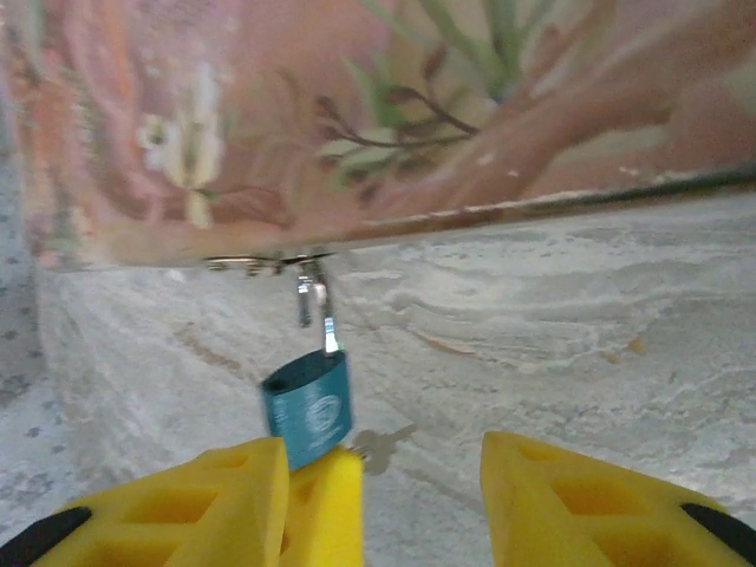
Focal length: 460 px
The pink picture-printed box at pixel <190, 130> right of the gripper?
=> No.
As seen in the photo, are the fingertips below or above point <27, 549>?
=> Above.
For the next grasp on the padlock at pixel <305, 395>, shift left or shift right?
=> Left.
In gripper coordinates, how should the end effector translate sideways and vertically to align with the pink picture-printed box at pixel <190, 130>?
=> 4.2 centimetres to the left, 6.0 centimetres up.
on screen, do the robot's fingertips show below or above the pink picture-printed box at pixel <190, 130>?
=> Below.
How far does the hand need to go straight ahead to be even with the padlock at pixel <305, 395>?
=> 2.0 centimetres.
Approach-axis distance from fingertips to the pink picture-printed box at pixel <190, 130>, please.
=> 3.4 centimetres.
